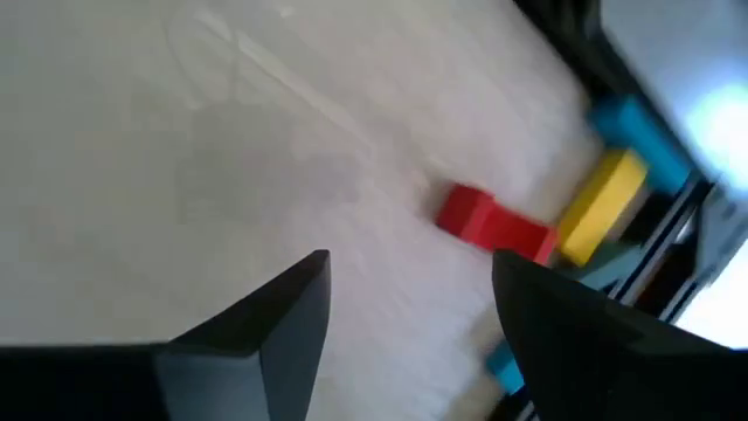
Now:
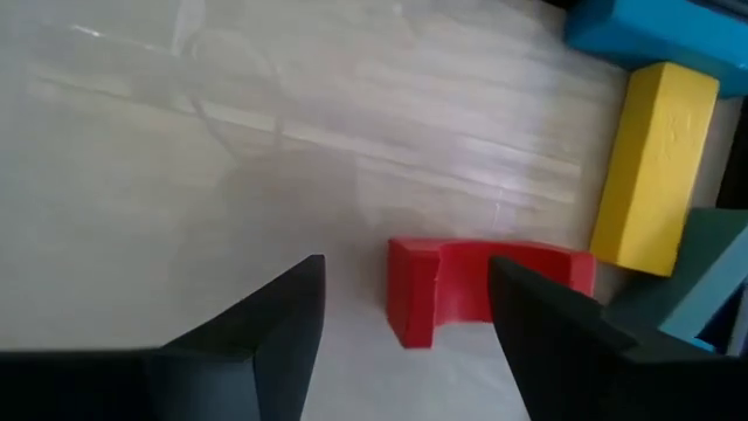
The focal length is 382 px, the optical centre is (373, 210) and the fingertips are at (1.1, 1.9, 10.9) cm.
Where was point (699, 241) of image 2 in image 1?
[603, 254]
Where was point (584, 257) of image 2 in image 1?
[556, 231]
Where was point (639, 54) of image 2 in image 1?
[618, 139]
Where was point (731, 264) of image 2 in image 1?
[612, 270]
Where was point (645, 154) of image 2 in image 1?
[599, 195]
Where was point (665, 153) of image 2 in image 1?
[608, 199]
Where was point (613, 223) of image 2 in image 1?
[569, 225]
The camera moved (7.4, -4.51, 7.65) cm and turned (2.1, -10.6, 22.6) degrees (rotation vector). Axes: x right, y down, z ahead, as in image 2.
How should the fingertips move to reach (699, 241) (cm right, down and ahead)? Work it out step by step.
In image 1: (603, 254)
Lens distortion: small
Without the rotation = (603, 254) rotated by (-2.1, 10.6, -22.6) degrees = (713, 155)
Shift in y = 155 − 241 = -86 px
Pixels from centre = 155 − 210 = -55 px
Depth = (focal length × move down − pixels from centre × move ahead) ÷ shift = (382 × (-4.51) − (-55) × 7.65) ÷ (-86) = (-1722.82 − (-420.75)) ÷ (-86) = -1302.07 ÷ (-86) = 15.1 cm
Right of the camera ≈ 13.1 cm
Down from the camera ≈ 1.3 cm
From the fingertips = (right, down, depth) − fingertips = (13.1, 1.3, 15.1) − (1.1, 1.9, 10.9) = (12.0, -0.6, 4.2) cm
Between the fingers? no
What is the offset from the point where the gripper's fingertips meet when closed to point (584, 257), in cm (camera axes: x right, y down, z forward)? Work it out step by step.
In image 1: (556, 231)
Lens distortion: small
Without the rotation = (556, 231) rotated by (-2.1, 10.6, -22.6) degrees = (646, 153)
Shift in y = 153 − 257 = -104 px
Pixels from centre = 153 − 210 = -57 px
Depth = (focal length × move down − pixels from centre × move ahead) ÷ shift = (382 × (-4.51) − (-57) × 7.65) ÷ (-104) = (-1722.82 − (-436.05)) ÷ (-104) = -1286.77 ÷ (-104) = 12.4 cm
Right of the camera = (x − centre x) × depth ÷ focal length = (584 − 373) × 12.4 ÷ 382 = 6.8 cm
Down from the camera = (y − centre y) × depth ÷ focal length = (257 − 210) × 12.4 ÷ 382 = 1.5 cm
From the fingertips = (right, down, depth) − fingertips = (6.8, 1.5, 12.4) − (1.1, 1.9, 10.9) = (5.7, -0.4, 1.5) cm
Between the fingers? no
